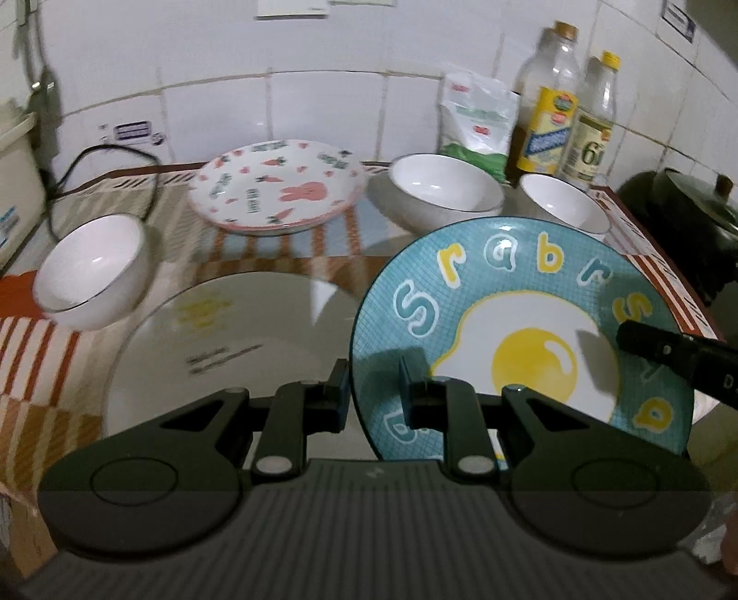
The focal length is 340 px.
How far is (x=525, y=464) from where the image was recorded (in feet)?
0.186

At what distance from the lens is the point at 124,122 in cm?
35.6

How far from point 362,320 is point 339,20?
374mm

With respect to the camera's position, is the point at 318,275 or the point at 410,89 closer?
the point at 318,275

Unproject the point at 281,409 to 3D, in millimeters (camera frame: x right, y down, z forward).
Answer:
(-24, 33, 84)

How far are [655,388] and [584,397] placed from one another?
48mm

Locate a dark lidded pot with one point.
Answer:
[692, 221]

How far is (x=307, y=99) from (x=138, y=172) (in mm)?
271

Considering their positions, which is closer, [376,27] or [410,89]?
[376,27]

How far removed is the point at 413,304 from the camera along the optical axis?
0.642 feet

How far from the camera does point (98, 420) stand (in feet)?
0.588

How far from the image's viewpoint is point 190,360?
0.692 ft

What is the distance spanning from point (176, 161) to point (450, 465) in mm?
519

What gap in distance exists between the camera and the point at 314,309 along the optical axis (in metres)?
0.239

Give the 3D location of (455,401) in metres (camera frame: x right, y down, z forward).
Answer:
(0.023, 0.032, 0.089)

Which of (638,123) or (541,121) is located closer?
(541,121)

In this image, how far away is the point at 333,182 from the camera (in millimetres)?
400

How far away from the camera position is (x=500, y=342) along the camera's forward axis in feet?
0.649
